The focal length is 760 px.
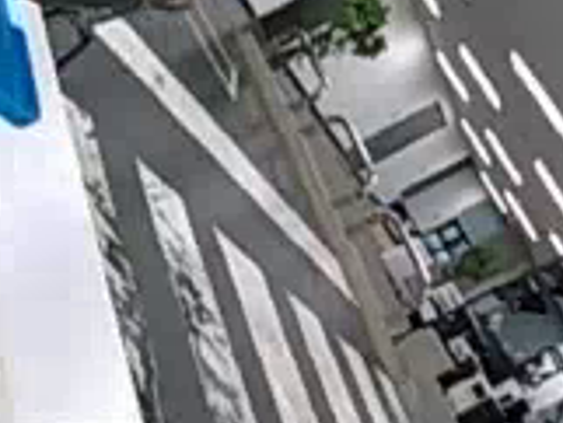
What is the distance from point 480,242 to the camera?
7704mm

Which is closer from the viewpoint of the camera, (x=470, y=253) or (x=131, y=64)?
(x=131, y=64)

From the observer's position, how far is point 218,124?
18.583 feet

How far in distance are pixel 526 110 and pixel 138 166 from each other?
4579 mm

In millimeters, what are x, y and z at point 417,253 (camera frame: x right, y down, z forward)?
(1415, 433, 7734)

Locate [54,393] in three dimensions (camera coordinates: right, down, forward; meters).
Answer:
(-0.153, 0.126, 0.564)

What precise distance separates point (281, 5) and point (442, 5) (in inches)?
60.36

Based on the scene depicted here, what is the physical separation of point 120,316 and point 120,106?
1.49 metres

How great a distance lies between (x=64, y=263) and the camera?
26.71 inches

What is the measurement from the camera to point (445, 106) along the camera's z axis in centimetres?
762.1

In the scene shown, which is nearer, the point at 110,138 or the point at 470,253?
the point at 110,138

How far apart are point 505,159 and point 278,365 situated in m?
4.37

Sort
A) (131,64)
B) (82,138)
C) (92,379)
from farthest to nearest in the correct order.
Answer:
(131,64) > (82,138) > (92,379)

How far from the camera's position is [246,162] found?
5776 millimetres

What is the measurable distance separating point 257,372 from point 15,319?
3.00 m

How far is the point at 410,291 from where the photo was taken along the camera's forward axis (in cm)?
772.1

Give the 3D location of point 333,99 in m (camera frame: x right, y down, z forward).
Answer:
(0.544, -1.114, 7.611)

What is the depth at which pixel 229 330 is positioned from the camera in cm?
344.7

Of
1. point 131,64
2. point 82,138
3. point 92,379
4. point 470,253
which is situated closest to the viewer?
point 92,379

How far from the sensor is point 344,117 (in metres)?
7.62

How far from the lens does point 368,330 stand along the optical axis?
6.83 m

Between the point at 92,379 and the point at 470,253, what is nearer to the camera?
the point at 92,379

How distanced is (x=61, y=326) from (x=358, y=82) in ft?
23.38
